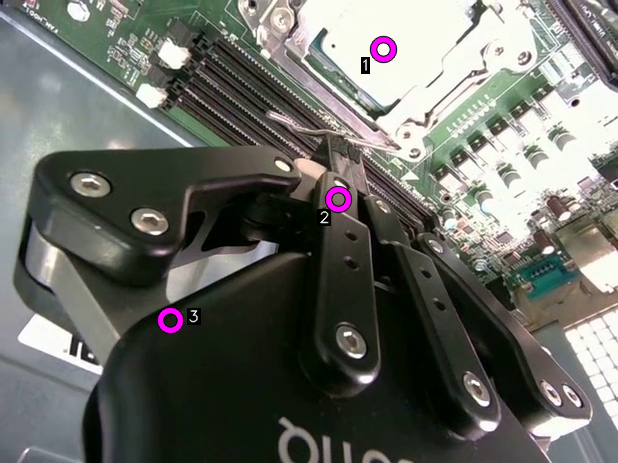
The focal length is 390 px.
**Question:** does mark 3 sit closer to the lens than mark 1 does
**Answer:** yes

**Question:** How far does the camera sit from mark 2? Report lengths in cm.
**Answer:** approx. 11.8 cm

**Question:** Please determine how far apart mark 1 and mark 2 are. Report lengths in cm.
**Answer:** approx. 7.0 cm

